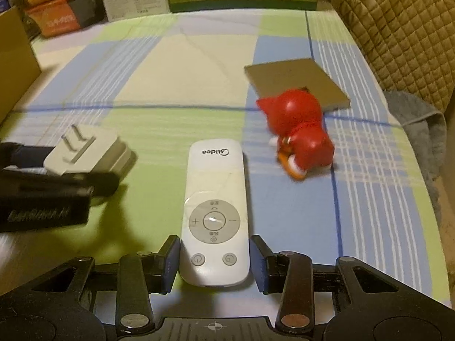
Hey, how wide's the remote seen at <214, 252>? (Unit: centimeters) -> 3.6 centimeters.
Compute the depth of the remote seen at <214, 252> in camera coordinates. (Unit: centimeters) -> 13.6 centimeters.
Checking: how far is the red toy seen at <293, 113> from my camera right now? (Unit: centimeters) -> 19.7 centimeters.
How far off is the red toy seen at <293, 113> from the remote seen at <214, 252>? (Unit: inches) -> 4.8 inches.
